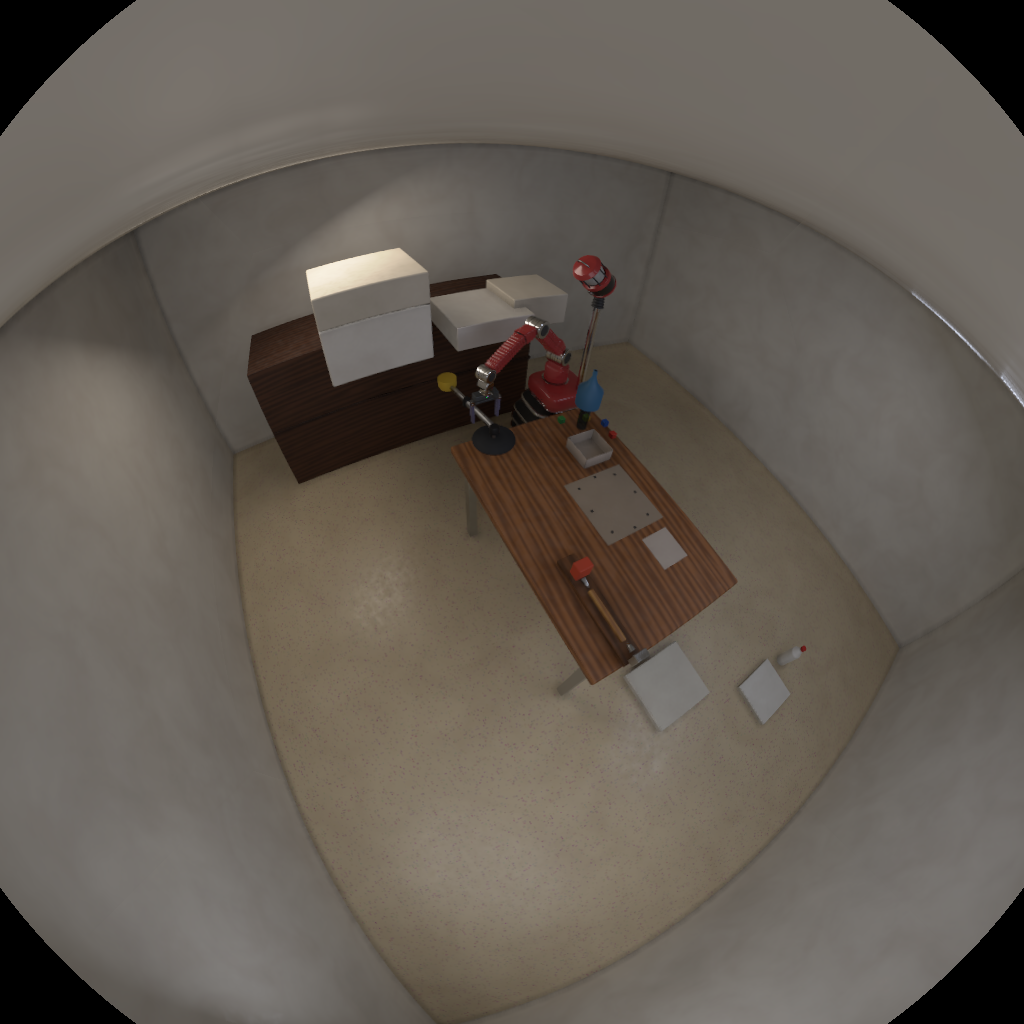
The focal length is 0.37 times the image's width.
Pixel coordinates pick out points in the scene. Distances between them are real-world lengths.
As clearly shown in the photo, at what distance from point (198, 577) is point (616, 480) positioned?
2409mm

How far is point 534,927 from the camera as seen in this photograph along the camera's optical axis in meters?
1.173

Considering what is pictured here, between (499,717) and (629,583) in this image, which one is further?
(499,717)

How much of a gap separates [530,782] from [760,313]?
4.026 meters

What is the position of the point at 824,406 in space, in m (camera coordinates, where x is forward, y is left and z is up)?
(2.438, -2.691, 0.908)

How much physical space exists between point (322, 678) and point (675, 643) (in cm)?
217.9

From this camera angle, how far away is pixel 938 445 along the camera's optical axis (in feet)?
5.024

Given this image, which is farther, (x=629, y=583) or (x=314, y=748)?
(x=314, y=748)

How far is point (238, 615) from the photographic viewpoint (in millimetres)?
2015

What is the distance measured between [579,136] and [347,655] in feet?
7.959

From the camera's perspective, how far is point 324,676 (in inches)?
76.95

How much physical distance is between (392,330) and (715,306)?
3143 mm

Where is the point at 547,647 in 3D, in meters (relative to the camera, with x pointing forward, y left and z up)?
(2.185, -0.212, -0.810)

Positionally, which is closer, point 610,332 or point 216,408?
point 216,408

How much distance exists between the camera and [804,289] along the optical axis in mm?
2136

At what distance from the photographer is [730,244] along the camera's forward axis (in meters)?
2.534

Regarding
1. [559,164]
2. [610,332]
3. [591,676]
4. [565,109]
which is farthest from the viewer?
[610,332]

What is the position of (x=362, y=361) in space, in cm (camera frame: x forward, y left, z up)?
(177.7, 77.5, 78.0)

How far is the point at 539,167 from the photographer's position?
2.222 m

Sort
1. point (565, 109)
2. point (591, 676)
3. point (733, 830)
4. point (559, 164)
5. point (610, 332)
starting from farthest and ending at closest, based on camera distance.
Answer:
point (610, 332)
point (559, 164)
point (733, 830)
point (591, 676)
point (565, 109)

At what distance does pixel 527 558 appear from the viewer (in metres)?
1.624

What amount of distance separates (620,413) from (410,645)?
9.049 ft

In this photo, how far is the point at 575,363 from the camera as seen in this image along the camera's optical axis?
3955 millimetres
